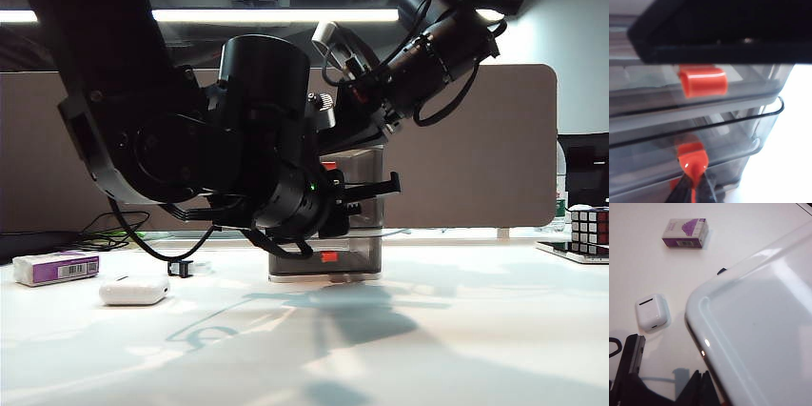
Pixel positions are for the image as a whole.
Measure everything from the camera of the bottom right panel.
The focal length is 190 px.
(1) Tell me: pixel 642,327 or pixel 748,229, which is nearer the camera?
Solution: Pixel 642,327 is closer to the camera.
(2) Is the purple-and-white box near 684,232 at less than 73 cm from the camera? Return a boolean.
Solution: true
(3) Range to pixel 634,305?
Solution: Depth: 33.2 cm.
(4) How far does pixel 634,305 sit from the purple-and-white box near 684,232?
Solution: Best guess: 15.8 cm.
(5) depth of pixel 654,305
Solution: About 29.4 cm.
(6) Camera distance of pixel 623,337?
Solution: The camera is 30.4 cm from pixel 623,337.
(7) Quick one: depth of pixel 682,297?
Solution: Somewhere near 31.7 cm.
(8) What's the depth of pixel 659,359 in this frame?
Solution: Approximately 27.1 cm.
